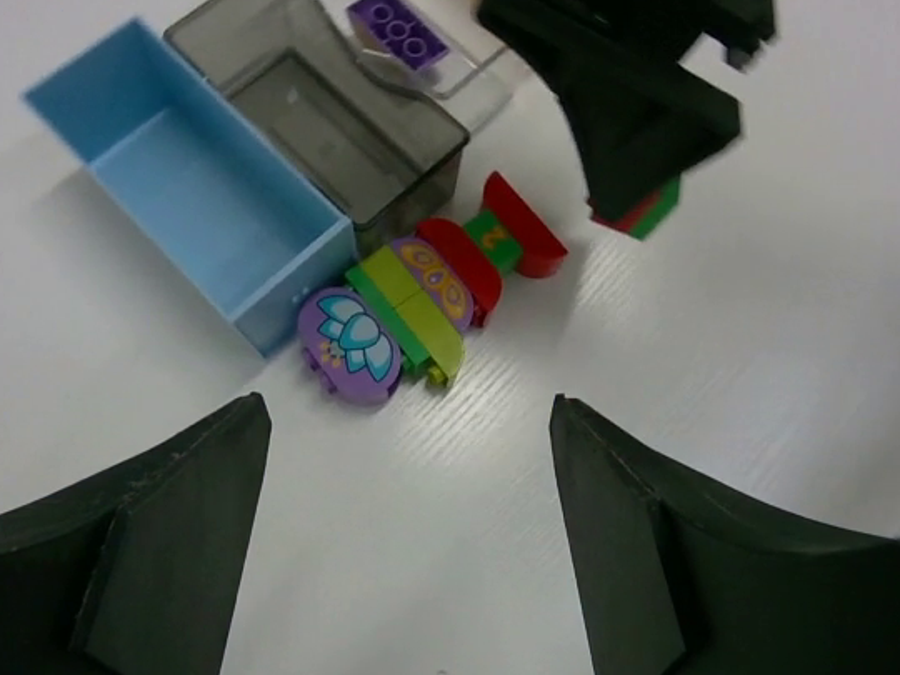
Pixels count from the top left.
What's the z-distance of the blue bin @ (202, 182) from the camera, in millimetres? around 388 mm
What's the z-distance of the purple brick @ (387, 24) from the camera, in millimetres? around 405 mm
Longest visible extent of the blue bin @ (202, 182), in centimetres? around 17.0 cm
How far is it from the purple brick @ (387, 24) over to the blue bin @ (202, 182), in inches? around 5.9 in
